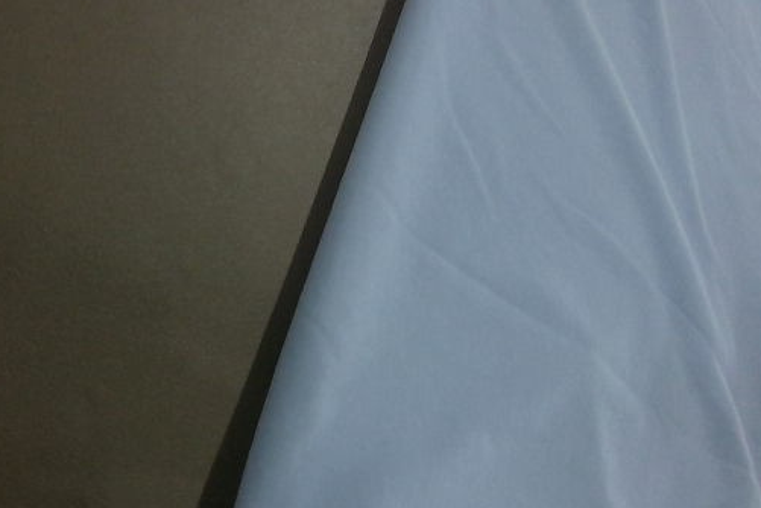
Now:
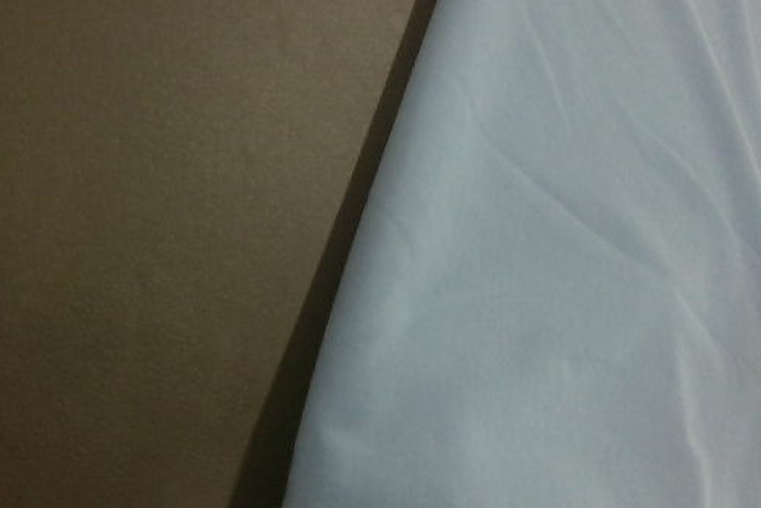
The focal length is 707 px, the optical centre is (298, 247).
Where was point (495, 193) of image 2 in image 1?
[419, 287]
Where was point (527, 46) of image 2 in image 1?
[453, 145]
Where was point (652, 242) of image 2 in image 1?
[575, 314]
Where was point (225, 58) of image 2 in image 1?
[159, 193]
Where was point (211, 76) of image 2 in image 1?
[146, 212]
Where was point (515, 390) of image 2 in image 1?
[436, 467]
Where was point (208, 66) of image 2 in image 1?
[143, 202]
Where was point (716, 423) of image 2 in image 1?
[637, 476]
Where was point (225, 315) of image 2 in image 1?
[158, 428]
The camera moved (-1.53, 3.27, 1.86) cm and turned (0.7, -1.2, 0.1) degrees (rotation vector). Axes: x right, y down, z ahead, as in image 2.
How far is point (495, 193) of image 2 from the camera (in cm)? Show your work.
In image 1: (419, 287)
Lens distortion: small
Corrected for the turn = (419, 287) rotated by (-0.7, 1.2, -0.1) degrees = (434, 296)
Shift in y = 296 - 193 = 103 px
Pixels from centre = 296 - 247 = 49 px
Depth = (focal length * move down - pixels from centre * move ahead) / shift = (707 * 3.27 - 49 * 1.86) / 103 = (2311.89 - 91.14) / 103 = 2220.75 / 103 = 21.6 cm
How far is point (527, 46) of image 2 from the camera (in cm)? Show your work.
In image 1: (453, 145)
Lens distortion: small
Corrected for the turn = (453, 145) rotated by (-0.7, 1.2, -0.1) degrees = (468, 153)
Shift in y = 153 - 46 = 107 px
Pixels from centre = 153 - 247 = -94 px
Depth = (focal length * move down - pixels from centre * move ahead) / shift = (707 * 3.27 - (-94) * 1.86) / 107 = (2311.89 - (-174.84)) / 107 = 2486.73 / 107 = 23.2 cm
